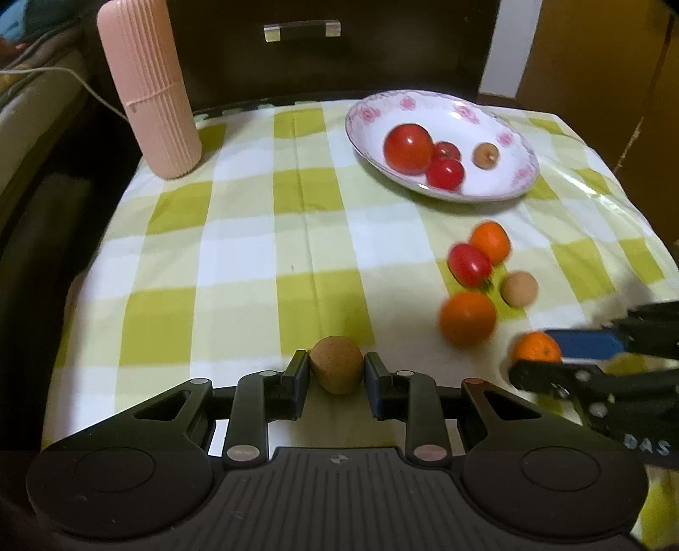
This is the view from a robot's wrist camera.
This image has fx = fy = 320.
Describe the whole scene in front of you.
A table covered with a checked cloth holds a patterned plate and a tall pink ribbed container. Small round red, orange and brown fruits are on the plate and on the cloth. Black gripper jaws are in the foreground, and part of another black mechanical device is at the right.

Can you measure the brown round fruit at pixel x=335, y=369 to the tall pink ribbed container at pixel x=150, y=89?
Approximately 25.1 cm

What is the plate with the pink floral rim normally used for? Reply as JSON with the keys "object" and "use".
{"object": "plate", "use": "holding or serving food"}

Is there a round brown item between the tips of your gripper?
Yes, there is.

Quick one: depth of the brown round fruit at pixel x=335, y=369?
Approximately 14.1 cm

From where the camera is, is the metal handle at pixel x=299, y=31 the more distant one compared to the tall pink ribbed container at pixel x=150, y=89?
Yes

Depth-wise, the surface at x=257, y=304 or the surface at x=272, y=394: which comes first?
The surface at x=272, y=394

